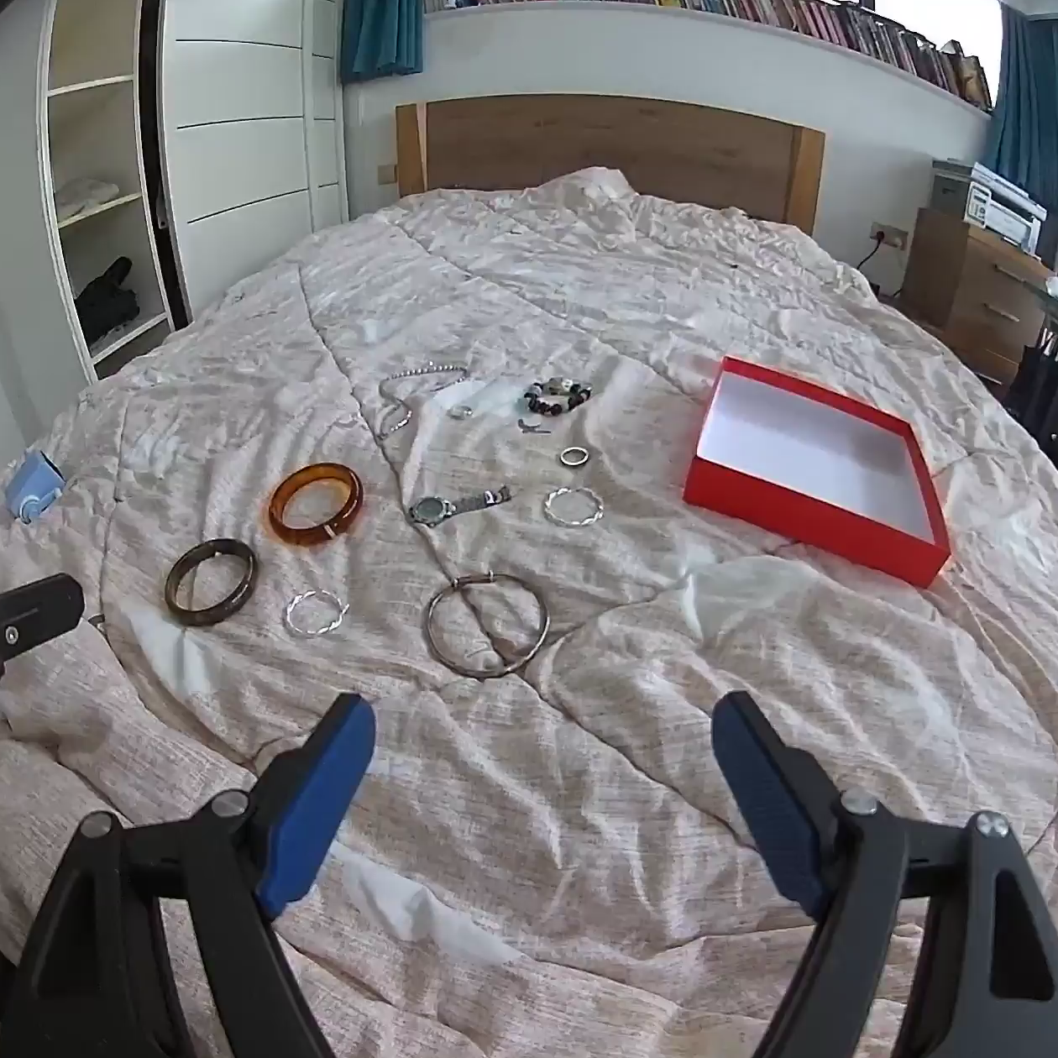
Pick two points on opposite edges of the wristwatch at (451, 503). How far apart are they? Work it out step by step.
Physical size ≈ 7.1 cm
Endpoints: (411, 517), (507, 486)
Size in pixels = √((507 − 411)² + (517 − 486)²) = 101 px
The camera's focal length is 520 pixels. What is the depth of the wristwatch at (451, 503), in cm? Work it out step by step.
Distance from the camera = focal length × physical size ÷ size in pixels = 520 × 7.1 ÷ 101 = 36.6 cm
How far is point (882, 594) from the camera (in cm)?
29.2
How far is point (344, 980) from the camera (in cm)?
14.9
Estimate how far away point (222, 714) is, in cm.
22.7
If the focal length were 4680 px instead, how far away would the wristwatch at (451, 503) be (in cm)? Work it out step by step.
Distance from the camera = focal length × physical size ÷ size in pixels = 4680 × 7.1 ÷ 101 = 329.0 cm
